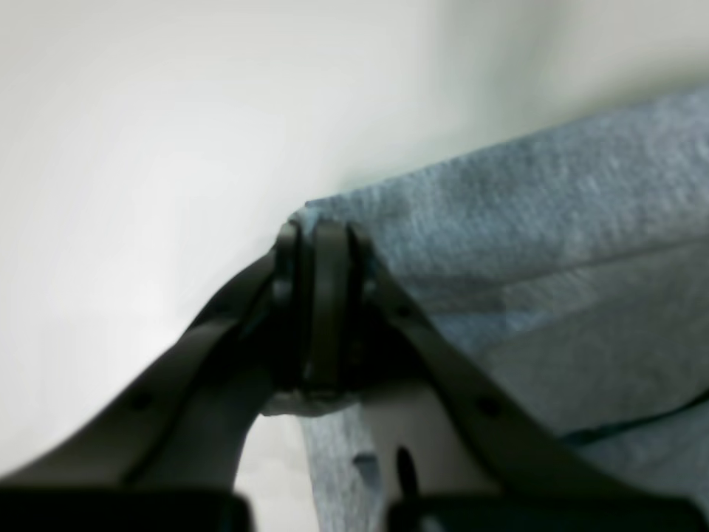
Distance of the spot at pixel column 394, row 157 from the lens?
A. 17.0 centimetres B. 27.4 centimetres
A.
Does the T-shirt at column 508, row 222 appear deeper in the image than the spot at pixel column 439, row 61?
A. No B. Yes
A.
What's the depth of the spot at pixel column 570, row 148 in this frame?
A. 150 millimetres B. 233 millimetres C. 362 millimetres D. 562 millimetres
A.
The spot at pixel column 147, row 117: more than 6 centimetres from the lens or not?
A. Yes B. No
A.
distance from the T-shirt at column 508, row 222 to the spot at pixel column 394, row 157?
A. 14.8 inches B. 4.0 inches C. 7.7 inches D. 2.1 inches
D.
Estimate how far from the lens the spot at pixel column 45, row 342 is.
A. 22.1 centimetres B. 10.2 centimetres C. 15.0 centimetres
C.
